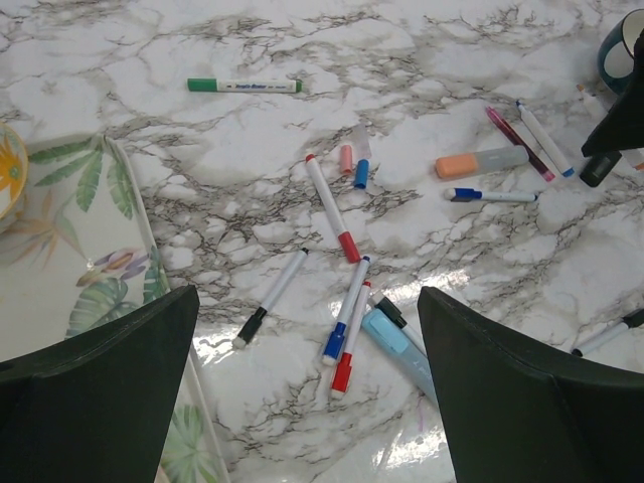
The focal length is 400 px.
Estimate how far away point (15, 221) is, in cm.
34.9
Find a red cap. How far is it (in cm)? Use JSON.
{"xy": [345, 238], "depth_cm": 39.2}
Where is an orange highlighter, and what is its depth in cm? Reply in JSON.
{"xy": [495, 160], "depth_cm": 44.3}
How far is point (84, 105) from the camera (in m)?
0.40
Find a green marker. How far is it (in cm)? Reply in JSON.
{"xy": [195, 85], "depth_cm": 42.1}
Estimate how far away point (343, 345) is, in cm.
36.7
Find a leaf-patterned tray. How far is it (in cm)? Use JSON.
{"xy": [82, 266], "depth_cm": 34.7}
